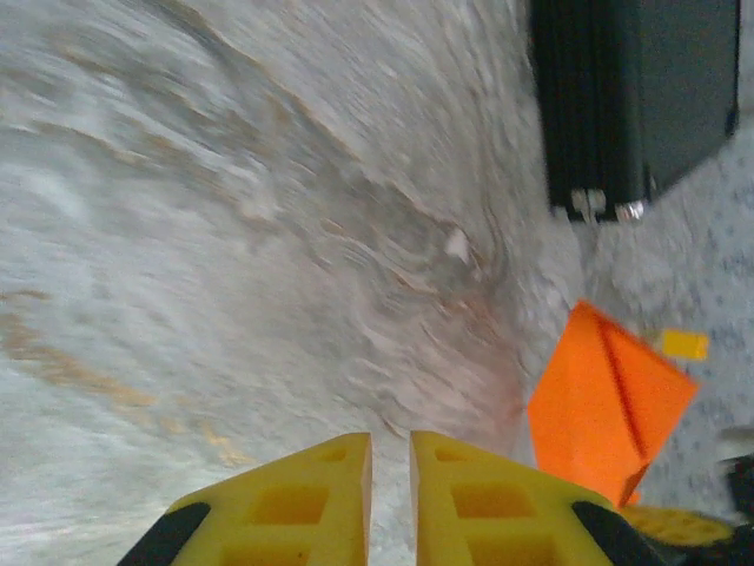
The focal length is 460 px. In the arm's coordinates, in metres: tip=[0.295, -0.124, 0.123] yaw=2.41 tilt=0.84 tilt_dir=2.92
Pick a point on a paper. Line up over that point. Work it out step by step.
Paper: at (607, 407)
Spot straight below the gripper: (183, 361)
Error right in the picture ~ 0.213 m
Error up in the picture ~ -0.050 m
Picture right, in the arm's axes = (cos(yaw), sin(yaw)) = (cos(2.41), sin(2.41)) = (-0.744, 0.668)
Picture up, in the arm's axes = (-sin(yaw), cos(yaw)) = (-0.668, -0.744)
Move = error right * picture right + error up * picture up = 0.213 * (-0.744, 0.668) + (-0.050) * (-0.668, -0.744) = (-0.125, 0.179) m
Goal = tip + move = (0.295, -0.124) + (-0.125, 0.179) = (0.170, 0.055) m
Length of the move = sqrt((-0.125)**2 + 0.179**2) = 0.218 m
Lined up before the move (within 0.02 m)? 0.218 >= 0.02, so no
